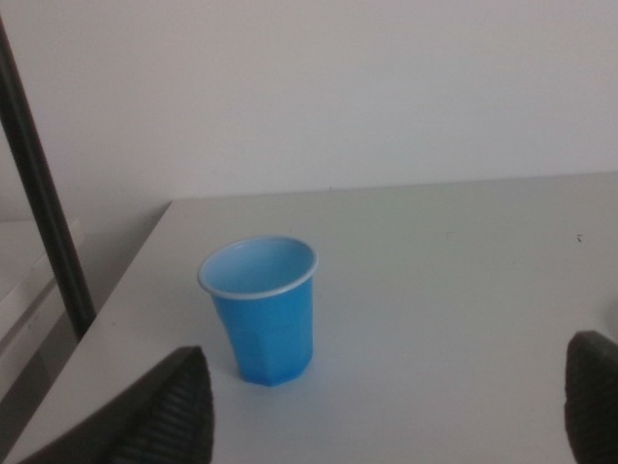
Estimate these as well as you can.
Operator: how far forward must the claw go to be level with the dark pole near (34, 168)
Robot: Roughly 29.1 centimeters
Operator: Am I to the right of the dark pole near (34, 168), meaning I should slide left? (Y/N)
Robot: Y
